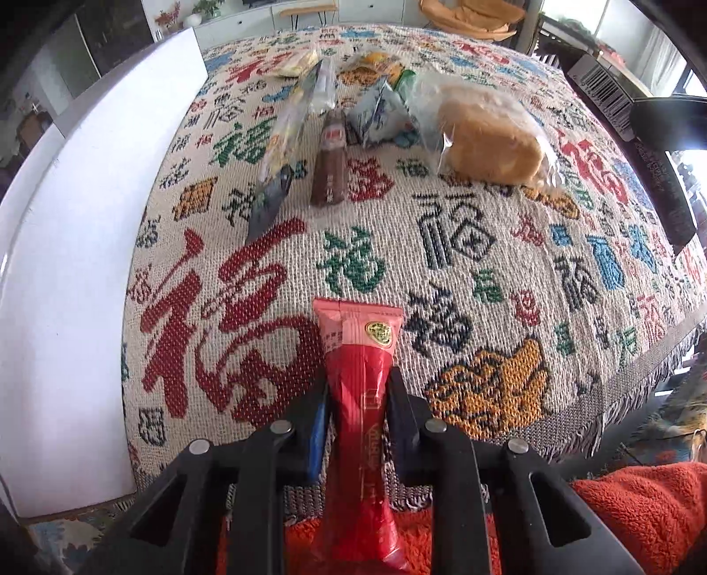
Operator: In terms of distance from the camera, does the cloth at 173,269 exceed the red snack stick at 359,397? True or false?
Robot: true
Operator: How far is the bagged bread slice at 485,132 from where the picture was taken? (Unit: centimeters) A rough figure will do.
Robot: 13
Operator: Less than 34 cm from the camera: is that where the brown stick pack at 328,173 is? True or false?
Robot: true
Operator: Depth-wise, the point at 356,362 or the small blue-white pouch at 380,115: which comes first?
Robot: point at 356,362
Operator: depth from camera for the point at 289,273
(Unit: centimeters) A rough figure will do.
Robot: 14
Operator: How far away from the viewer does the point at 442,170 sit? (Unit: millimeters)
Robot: 171
